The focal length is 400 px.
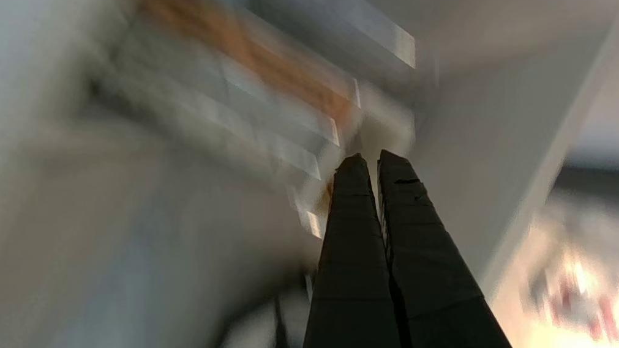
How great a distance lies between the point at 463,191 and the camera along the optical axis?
1.155 ft

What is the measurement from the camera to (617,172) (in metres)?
0.682

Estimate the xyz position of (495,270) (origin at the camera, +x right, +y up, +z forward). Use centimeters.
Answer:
(13.7, -7.1, 28.1)

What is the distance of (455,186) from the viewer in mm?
368

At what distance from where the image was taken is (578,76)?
30.5cm

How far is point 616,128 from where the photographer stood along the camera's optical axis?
0.537 metres

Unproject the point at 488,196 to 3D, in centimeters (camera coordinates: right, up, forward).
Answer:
(14.8, -1.8, 31.8)

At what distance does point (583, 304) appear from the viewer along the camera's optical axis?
3.518 feet

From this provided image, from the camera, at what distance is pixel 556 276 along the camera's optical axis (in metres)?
1.170

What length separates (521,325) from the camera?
46.30 inches

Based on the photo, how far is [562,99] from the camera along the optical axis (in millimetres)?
307

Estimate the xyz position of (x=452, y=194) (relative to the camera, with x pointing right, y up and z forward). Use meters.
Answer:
(0.136, -0.020, 0.367)
